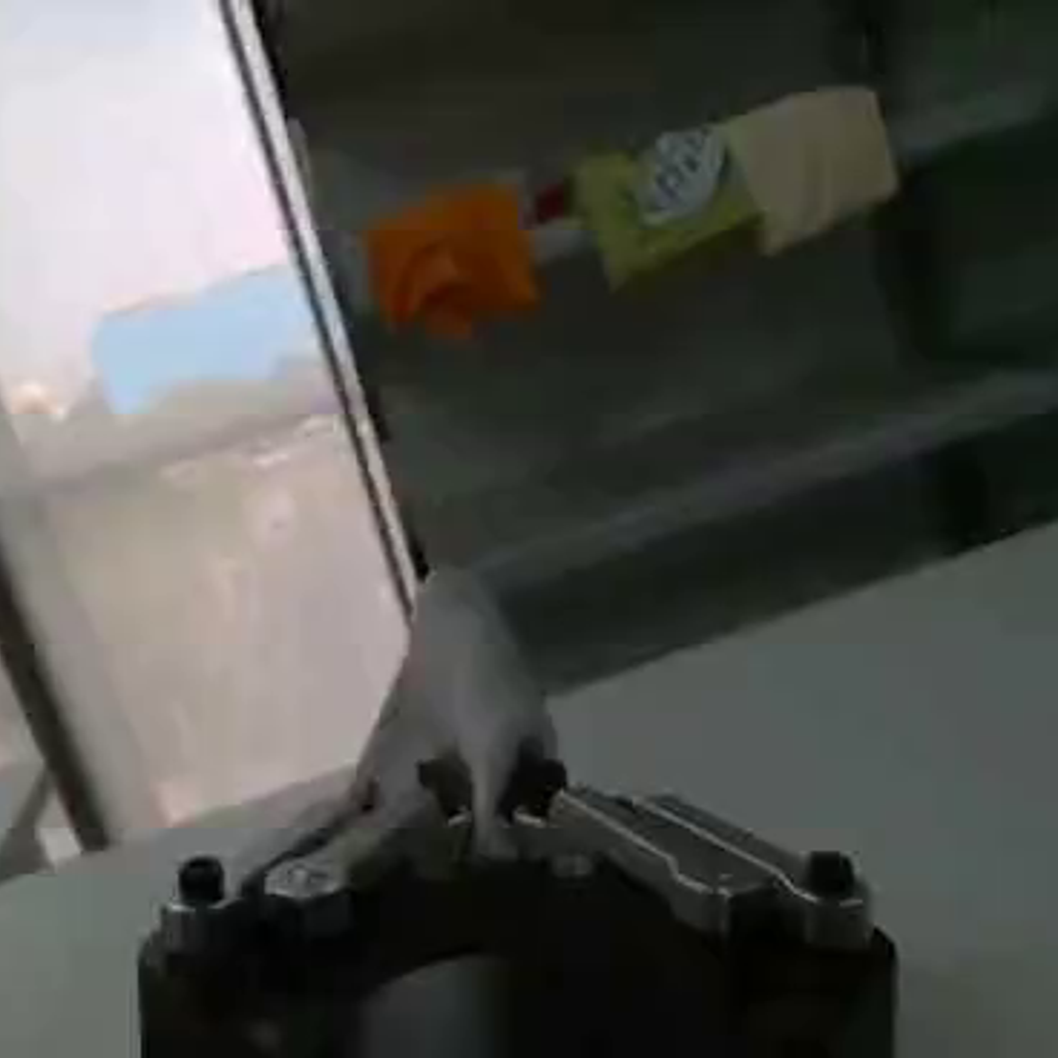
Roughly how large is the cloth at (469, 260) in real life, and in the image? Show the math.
Real span ≈ 18.9 cm
Endpoints: (371, 287), (529, 244)
Span in the image = √((529 − 371)² + (287 − 244)²) = 164 px
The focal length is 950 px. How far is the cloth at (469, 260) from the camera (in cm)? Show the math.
Depth = focal length × real span / span in the image = 950 × 18.9 / 164 = 109.5 cm
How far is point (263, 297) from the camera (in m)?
1.639
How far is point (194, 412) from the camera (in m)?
1.674
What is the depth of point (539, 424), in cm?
153.0
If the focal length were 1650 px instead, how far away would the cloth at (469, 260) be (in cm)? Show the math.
Depth = focal length × real span / span in the image = 1650 × 18.9 / 164 = 190.2 cm
